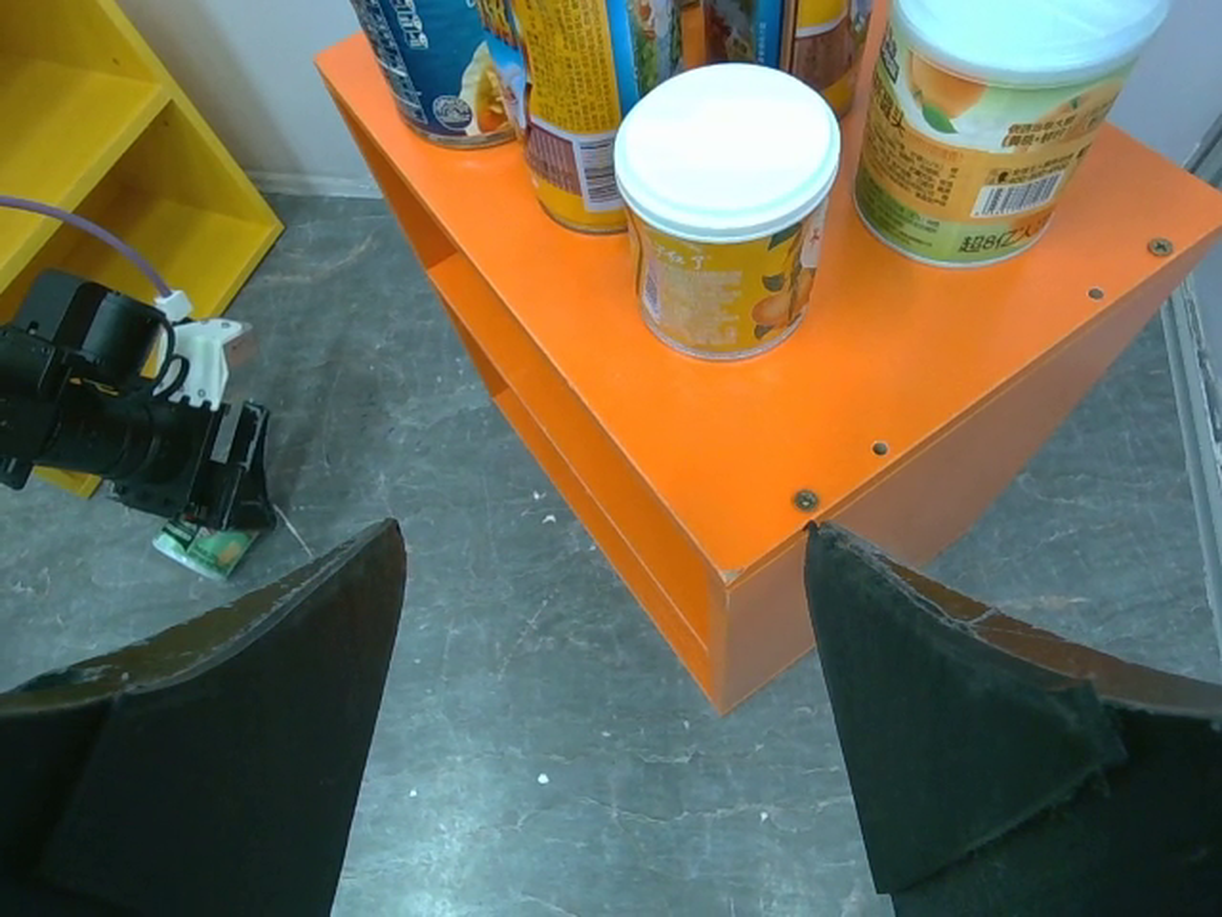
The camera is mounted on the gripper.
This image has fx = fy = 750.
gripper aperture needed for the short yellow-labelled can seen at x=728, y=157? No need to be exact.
Roughly 0.06 m.
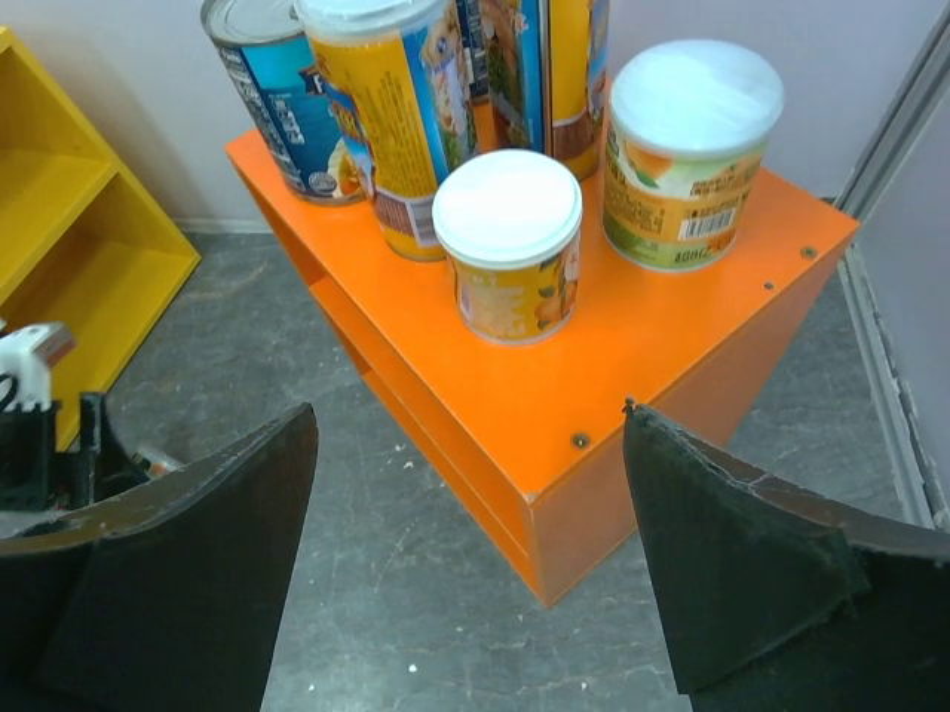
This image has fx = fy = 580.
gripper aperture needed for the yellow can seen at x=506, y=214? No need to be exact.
Roughly 0.06 m.
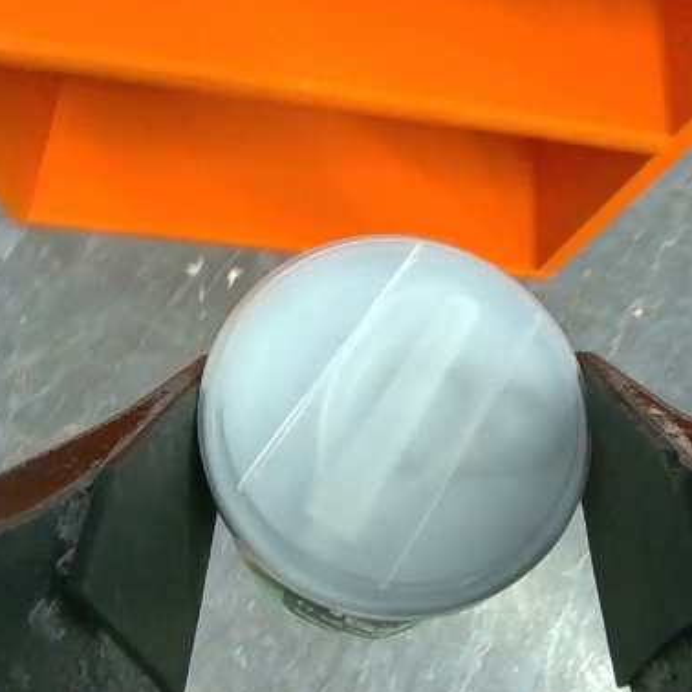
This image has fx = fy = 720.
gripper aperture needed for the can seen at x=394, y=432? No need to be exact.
Roughly 0.07 m.
